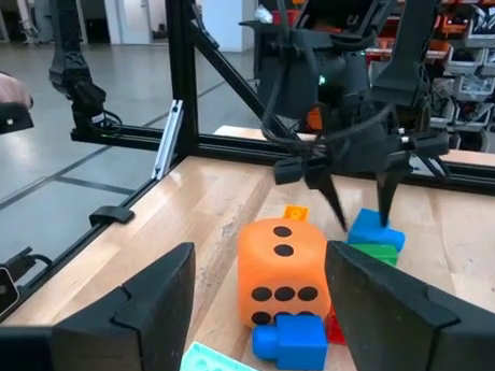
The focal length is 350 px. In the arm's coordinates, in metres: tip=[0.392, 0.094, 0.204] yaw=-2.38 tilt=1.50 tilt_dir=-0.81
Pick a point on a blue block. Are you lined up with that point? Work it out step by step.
Blue block: at (290, 342)
Going straight down, the gripper lands: below the picture
Error right in the picture ≈ 0.039 m
Error up in the picture ≈ 0.111 m
Picture right, in the arm's axes = (cos(yaw), sin(yaw)) = (cos(-2.38), sin(-2.38)) = (-0.724, -0.690)
Picture up, in the arm's axes = (-sin(yaw), cos(yaw)) = (0.690, -0.724)
Move = error right · picture right + error up · picture up = 0.039 · (-0.724, -0.690) + 0.111 · (0.690, -0.724) = (0.048, -0.107) m
Target = tip + move = (0.392, 0.094) + (0.048, -0.107) = (0.440, -0.013) m
Length of the move = √(0.048² + (-0.107)²) = 0.117 m
Lined up (within 0.02 m)? 0.117 ≥ 0.02, so no
